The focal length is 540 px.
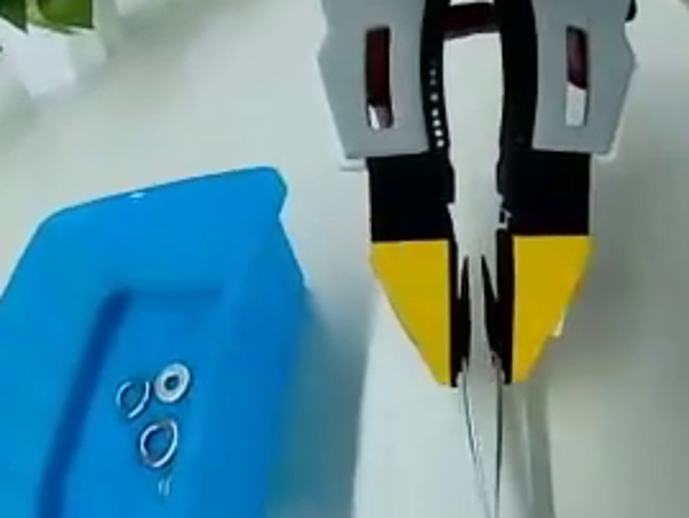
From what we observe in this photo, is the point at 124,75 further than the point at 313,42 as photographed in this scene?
Yes

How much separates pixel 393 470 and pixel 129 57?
514 millimetres

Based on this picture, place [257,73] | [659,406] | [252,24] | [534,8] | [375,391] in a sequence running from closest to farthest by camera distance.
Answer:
[534,8] → [659,406] → [375,391] → [257,73] → [252,24]

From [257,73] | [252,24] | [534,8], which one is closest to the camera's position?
[534,8]

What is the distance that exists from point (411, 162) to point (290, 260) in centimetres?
7.5

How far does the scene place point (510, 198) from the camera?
132 mm

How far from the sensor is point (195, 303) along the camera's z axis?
0.22m

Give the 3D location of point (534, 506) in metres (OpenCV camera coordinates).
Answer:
(0.052, 0.070, 0.135)

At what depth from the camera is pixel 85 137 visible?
0.40 metres

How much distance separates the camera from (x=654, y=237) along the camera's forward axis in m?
0.19

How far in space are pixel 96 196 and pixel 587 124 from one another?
29.8 centimetres

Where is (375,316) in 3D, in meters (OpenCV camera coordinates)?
(0.011, 0.021, 0.197)

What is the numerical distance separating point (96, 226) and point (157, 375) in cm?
6.8

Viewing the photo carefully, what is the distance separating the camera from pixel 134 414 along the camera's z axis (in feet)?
0.63

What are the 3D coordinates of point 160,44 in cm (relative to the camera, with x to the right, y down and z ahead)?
(-19.9, -21.9, 50.5)

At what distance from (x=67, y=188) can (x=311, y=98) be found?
0.592 feet

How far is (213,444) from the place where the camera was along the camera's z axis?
0.13 meters

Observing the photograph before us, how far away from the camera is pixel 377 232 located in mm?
139

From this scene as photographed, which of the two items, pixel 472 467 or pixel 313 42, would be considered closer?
pixel 472 467

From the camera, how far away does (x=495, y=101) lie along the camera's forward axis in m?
0.28

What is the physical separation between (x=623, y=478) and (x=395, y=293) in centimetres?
8.6

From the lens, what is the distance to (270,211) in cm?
17.5

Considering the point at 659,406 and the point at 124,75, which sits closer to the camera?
the point at 659,406
